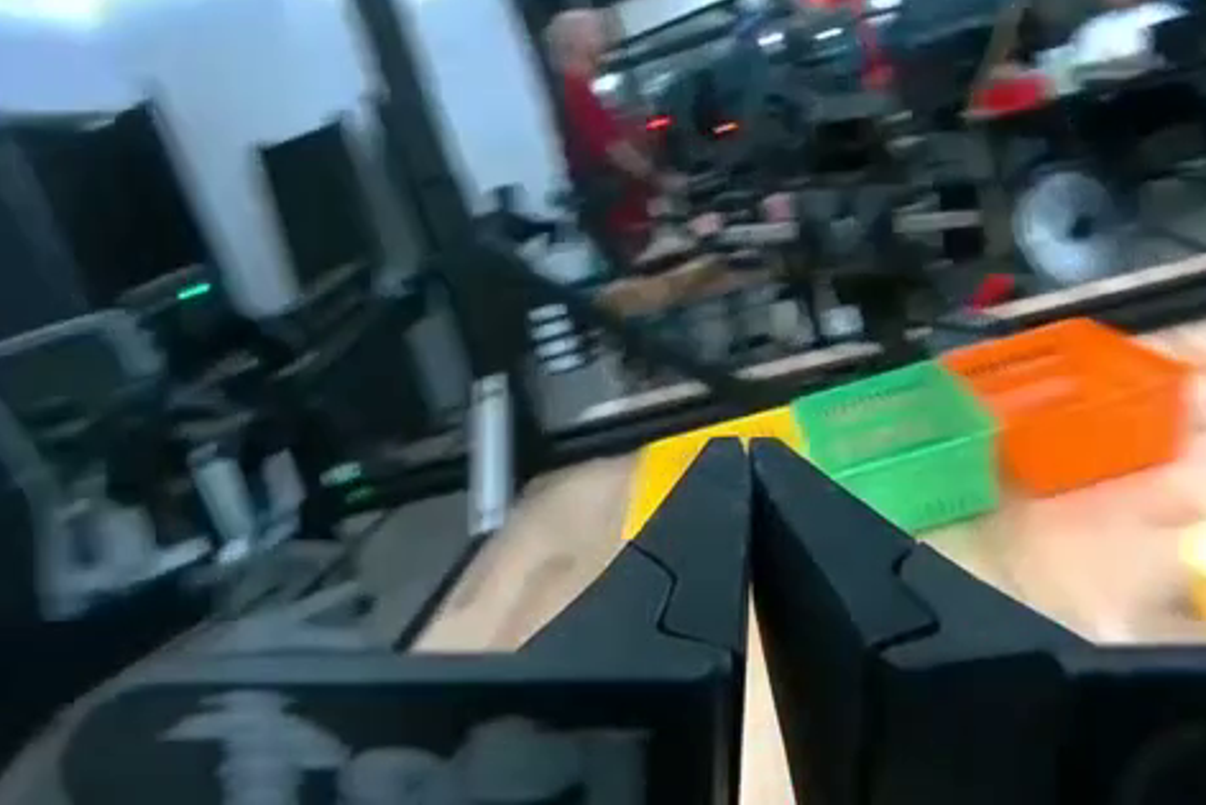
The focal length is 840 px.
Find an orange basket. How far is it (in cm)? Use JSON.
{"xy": [1041, 366], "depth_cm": 61.2}
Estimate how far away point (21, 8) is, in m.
2.257
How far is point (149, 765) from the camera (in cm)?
3.4
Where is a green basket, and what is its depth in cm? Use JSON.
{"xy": [900, 430], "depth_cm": 61.2}
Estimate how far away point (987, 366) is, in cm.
61.3
